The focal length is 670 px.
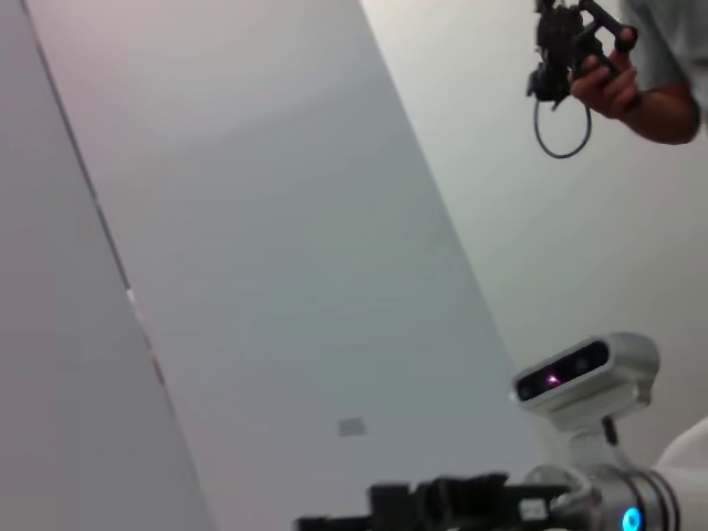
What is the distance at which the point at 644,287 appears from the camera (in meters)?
1.948

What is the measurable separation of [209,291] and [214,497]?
25.3 cm

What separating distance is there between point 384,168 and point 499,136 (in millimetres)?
1263

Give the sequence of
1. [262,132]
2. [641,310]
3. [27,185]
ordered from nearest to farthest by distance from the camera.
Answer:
1. [27,185]
2. [262,132]
3. [641,310]

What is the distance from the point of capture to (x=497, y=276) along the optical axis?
203.4 cm

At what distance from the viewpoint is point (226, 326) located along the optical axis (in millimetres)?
851

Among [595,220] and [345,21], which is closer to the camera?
[345,21]

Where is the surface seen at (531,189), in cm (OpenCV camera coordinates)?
(54.5, -23.4, 199.9)

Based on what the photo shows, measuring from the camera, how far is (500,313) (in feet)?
6.681

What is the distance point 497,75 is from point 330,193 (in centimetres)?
133.0

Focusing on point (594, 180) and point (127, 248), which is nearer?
point (127, 248)

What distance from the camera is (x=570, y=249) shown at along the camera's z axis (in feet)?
6.511

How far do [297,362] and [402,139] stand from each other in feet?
1.011

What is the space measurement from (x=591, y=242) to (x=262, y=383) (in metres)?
1.410

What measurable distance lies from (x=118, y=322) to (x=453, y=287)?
41.0 centimetres

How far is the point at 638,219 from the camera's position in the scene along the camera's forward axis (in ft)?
6.362

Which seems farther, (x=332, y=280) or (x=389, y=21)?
(x=389, y=21)

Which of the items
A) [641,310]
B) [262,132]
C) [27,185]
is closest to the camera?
[27,185]

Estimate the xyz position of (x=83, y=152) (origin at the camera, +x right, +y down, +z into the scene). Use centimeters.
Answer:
(-34.4, -15.3, 88.9)

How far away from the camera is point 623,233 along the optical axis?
1950 millimetres

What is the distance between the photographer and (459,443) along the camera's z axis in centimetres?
81.1

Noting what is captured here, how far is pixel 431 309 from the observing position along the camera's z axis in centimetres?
82.6

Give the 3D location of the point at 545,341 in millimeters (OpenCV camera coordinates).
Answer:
(592, 216, 2012)
